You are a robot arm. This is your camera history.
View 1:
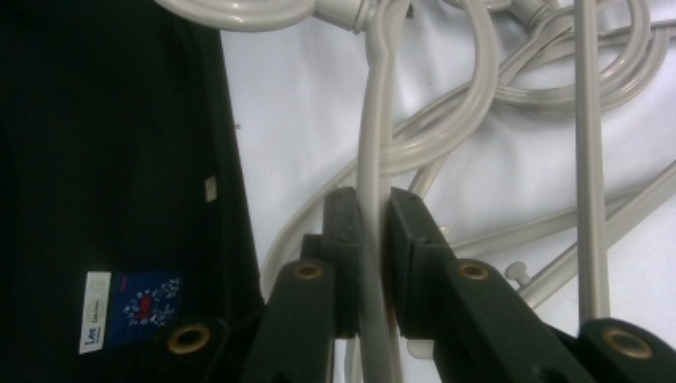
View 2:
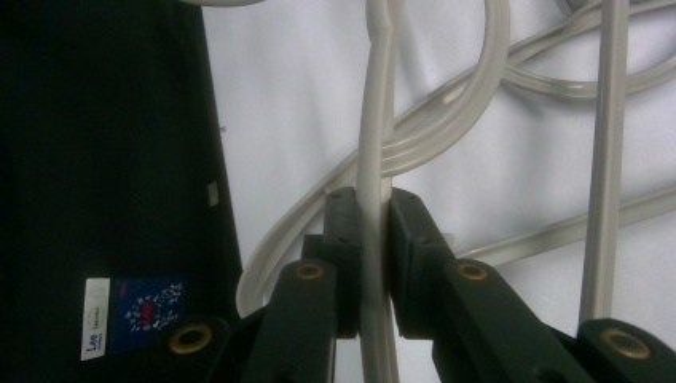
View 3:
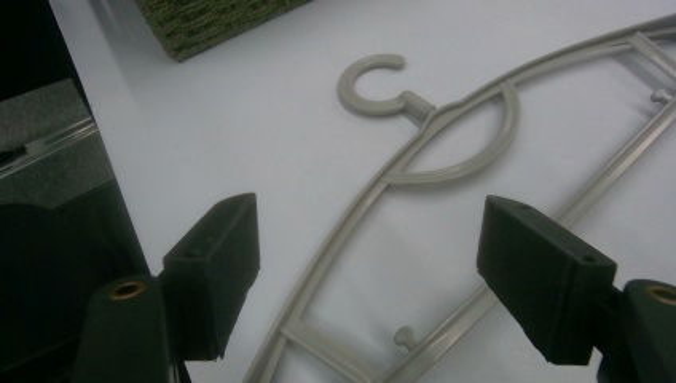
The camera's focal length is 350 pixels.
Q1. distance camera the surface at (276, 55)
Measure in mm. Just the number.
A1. 297

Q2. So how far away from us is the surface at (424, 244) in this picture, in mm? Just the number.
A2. 199

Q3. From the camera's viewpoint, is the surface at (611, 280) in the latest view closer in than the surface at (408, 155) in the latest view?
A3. Yes

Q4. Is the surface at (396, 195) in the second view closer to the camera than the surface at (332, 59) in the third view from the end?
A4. Yes

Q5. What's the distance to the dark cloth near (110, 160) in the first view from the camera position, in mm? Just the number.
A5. 230

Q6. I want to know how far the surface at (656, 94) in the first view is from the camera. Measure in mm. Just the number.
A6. 211

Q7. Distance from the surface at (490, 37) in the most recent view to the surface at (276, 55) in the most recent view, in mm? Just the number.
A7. 179

